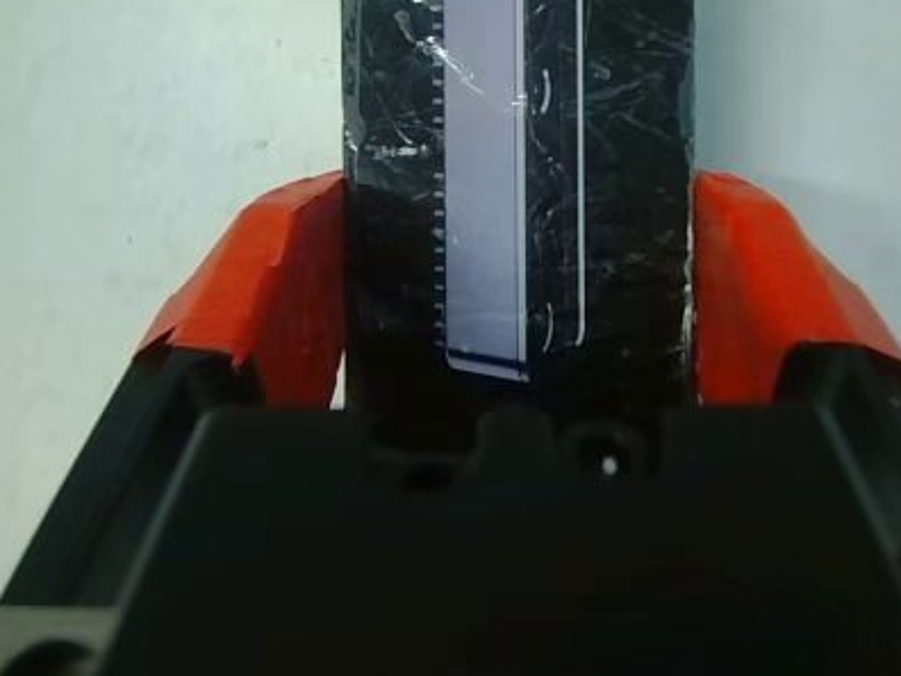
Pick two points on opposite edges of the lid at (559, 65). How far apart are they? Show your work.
Physical span ≈ 5.7 cm
Edge pixels: (344, 69), (690, 63)
Apparent span = √((690 - 344)² + (69 - 63)²) = 346 px
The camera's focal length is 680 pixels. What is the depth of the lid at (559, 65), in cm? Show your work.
Distance from the camera = focal length · physical span / apparent span = 680 · 5.7 / 346 = 11.2 cm
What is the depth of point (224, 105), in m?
0.150
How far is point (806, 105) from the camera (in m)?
0.135
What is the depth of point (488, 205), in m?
0.113
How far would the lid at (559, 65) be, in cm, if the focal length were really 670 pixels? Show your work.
Distance from the camera = focal length · physical span / apparent span = 670 · 5.7 / 346 = 11.0 cm
